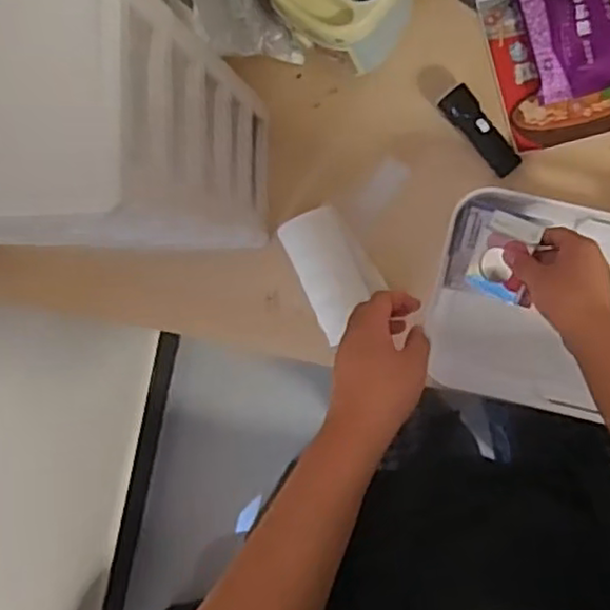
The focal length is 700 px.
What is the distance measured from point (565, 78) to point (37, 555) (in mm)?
989

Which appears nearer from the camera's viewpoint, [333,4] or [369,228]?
[333,4]

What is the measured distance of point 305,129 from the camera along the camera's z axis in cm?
70.0

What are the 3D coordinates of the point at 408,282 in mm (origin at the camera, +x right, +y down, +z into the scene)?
(102, -22, 678)

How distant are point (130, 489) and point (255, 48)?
37.23 inches

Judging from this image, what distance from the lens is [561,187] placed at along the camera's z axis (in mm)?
649

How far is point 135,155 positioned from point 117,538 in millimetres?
1083

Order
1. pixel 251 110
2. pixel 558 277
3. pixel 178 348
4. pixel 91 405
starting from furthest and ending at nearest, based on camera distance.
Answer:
pixel 178 348 → pixel 91 405 → pixel 251 110 → pixel 558 277

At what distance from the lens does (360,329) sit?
0.507 metres

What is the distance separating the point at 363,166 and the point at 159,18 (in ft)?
0.893

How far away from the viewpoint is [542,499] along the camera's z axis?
1.482 ft

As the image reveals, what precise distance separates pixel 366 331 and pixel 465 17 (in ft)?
1.159

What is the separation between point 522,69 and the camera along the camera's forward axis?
652 millimetres

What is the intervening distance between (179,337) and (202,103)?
2.944 feet

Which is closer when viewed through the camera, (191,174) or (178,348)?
(191,174)

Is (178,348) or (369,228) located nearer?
(369,228)

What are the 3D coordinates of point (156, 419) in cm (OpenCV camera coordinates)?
(-26.7, 21.3, 139.4)

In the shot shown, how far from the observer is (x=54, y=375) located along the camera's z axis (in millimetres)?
1050

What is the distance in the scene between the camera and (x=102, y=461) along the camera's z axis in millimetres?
1252

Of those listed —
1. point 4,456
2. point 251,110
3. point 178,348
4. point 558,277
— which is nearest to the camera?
point 558,277

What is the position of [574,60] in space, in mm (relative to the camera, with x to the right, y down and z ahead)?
(253, -231, 625)

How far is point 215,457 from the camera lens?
1.498 meters

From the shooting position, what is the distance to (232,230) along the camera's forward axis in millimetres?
605
